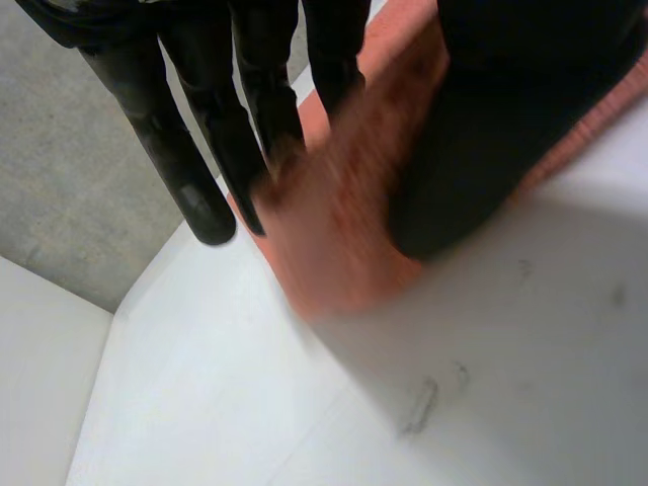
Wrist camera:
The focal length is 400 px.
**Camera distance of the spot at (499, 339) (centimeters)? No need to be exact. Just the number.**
11

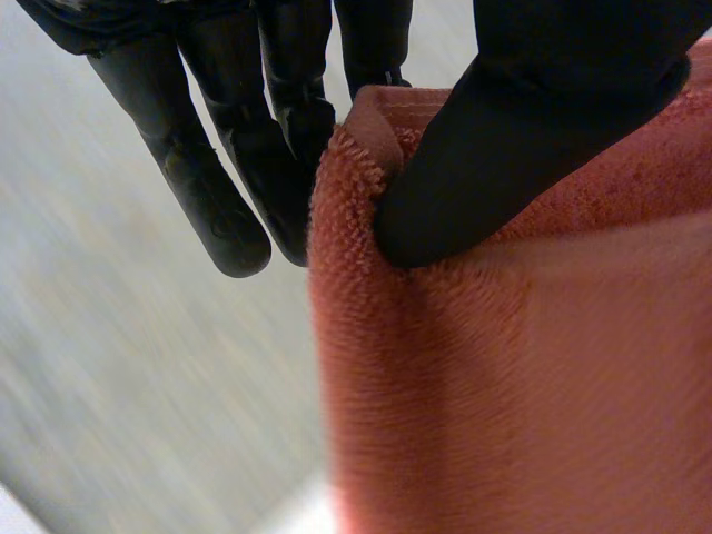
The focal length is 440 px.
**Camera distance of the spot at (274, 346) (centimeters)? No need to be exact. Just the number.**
58

